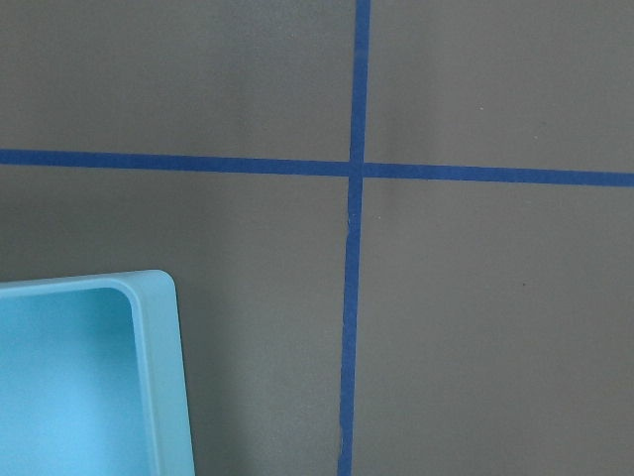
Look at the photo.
(1) Depth estimate for pixel x=574, y=198, please. Write numbers in words.
Solution: thirty-three centimetres
(2) What is the distance between the camera and pixel x=356, y=120? Write numbers in words.
Solution: thirty-two centimetres
(3) What depth does the camera see pixel x=633, y=248 at? Write numbers in words.
Solution: thirty-four centimetres
(4) need distance pixel x=190, y=402 to pixel x=356, y=120
Write numbers in words.
Solution: twenty-three centimetres
